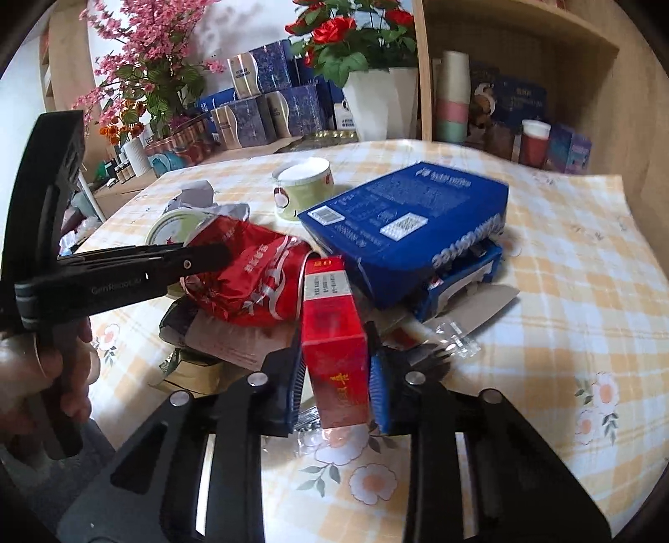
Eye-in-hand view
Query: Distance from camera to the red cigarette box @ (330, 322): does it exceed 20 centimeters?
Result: no
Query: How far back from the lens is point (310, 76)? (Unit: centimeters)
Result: 60.6 centimeters
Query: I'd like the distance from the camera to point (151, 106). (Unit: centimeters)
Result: 75.1 centimeters
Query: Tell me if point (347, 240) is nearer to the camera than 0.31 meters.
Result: yes
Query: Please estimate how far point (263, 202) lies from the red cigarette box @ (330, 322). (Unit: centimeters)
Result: 29.4 centimeters
